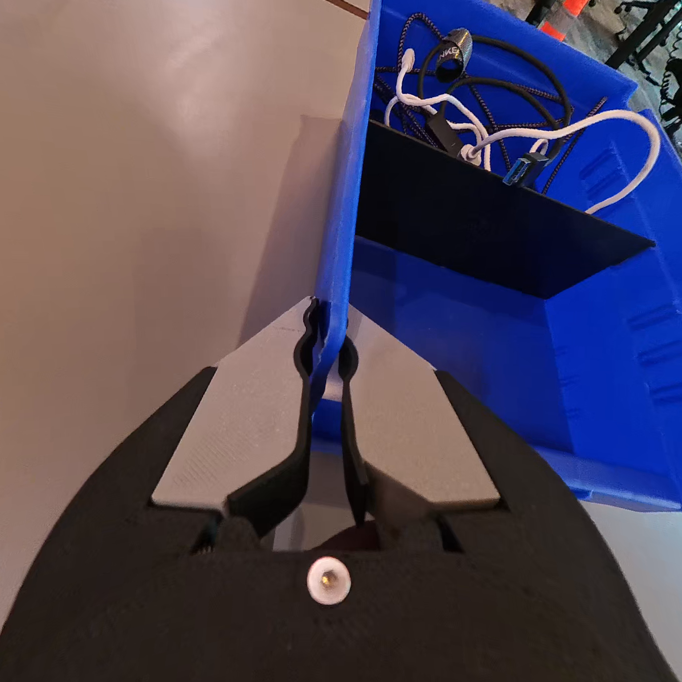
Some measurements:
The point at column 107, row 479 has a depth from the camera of 0.066 meters.
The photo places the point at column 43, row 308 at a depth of 0.163 meters.
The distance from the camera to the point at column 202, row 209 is 0.218 meters.
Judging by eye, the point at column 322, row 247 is 0.235 meters from the camera.
